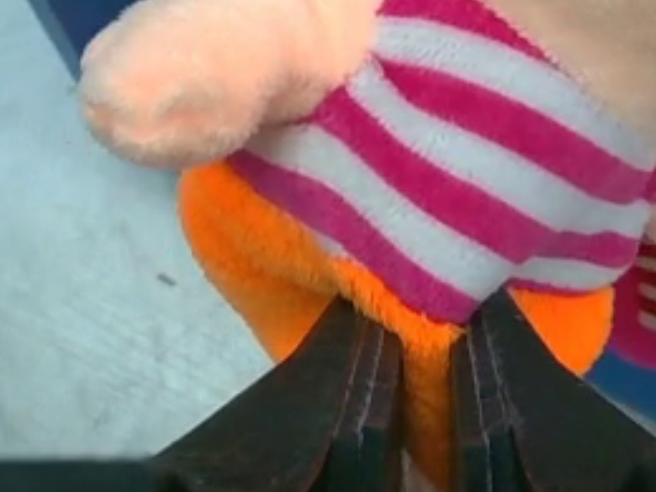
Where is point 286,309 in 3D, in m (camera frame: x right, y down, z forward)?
(-0.006, 0.009, 0.141)

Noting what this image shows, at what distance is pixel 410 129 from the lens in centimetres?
11.8

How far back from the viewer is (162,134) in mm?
108

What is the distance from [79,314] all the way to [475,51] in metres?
0.444

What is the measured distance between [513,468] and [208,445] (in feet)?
0.082

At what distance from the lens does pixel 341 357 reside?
107mm

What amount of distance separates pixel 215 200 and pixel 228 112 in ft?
0.100

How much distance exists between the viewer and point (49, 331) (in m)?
0.529

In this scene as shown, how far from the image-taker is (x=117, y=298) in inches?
20.99

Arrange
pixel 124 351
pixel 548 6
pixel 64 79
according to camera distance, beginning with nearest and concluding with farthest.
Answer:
1. pixel 548 6
2. pixel 124 351
3. pixel 64 79

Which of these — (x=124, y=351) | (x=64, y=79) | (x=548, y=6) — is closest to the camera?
(x=548, y=6)

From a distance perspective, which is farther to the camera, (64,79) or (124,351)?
(64,79)

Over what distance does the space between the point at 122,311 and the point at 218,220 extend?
403 millimetres

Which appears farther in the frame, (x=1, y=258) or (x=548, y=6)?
(x=1, y=258)

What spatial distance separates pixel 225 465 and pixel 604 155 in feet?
0.220

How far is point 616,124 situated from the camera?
0.398ft

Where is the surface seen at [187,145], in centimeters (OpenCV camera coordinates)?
(-1.5, -1.1, 11.0)

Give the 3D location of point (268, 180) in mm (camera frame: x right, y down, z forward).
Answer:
(-7, -9, 129)

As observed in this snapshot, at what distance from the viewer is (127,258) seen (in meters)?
0.539

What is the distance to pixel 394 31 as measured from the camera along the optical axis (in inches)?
4.62

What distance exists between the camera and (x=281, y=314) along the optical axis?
143 millimetres

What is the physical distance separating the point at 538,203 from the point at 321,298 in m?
0.033
